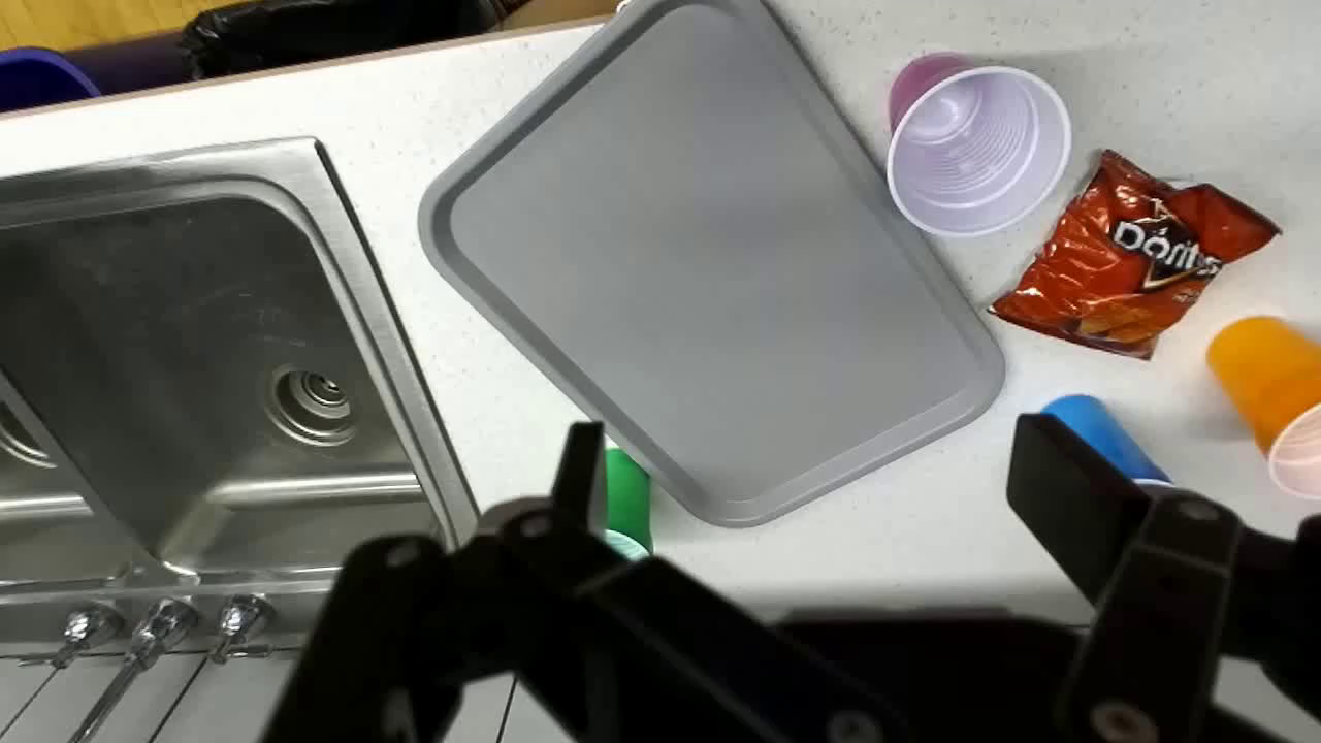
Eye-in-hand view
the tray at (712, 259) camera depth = 57 centimetres.
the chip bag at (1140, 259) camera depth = 50 centimetres.
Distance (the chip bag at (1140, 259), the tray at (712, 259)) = 29 centimetres.
